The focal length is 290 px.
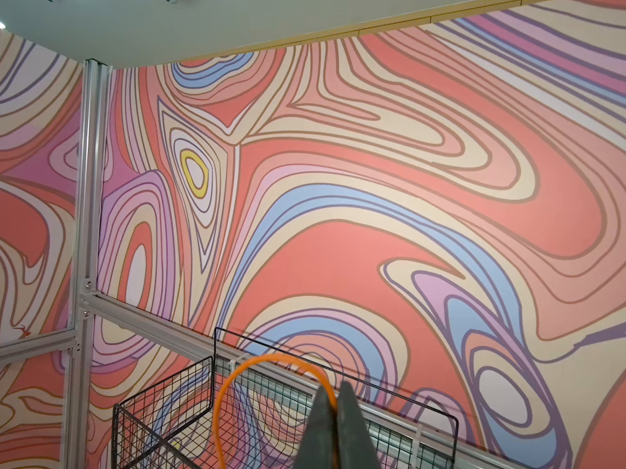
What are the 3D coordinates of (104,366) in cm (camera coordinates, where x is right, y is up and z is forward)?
(-48.2, -28.8, 71.3)

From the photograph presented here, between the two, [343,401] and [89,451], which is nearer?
[343,401]

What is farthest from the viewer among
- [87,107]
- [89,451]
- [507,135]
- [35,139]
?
[89,451]

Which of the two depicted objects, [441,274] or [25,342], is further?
[25,342]

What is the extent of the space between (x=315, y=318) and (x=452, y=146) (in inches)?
11.96

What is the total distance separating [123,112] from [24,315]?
1.470ft

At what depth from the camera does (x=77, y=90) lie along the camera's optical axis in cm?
66.8

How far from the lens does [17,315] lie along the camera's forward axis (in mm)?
628

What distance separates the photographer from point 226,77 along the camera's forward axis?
0.544 m

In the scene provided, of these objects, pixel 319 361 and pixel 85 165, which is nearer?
pixel 319 361

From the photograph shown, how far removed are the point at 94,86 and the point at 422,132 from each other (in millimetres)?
718

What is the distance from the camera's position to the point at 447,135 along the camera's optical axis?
0.363 m

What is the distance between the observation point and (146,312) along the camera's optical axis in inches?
24.24

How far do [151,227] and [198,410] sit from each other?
0.357m

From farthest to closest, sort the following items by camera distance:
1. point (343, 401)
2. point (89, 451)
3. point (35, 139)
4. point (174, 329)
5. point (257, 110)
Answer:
point (89, 451) → point (35, 139) → point (174, 329) → point (257, 110) → point (343, 401)

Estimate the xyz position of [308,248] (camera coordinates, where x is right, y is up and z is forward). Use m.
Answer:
(-0.006, -0.021, 0.463)

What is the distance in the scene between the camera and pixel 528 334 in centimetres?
31.7

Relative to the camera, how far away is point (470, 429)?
346mm

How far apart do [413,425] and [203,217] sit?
1.540ft

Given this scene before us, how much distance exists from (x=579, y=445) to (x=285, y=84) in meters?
0.584

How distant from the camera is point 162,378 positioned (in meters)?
0.624

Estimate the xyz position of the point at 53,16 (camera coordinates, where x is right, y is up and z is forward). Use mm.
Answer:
(-420, 334, 498)

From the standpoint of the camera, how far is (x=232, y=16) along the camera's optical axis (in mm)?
431
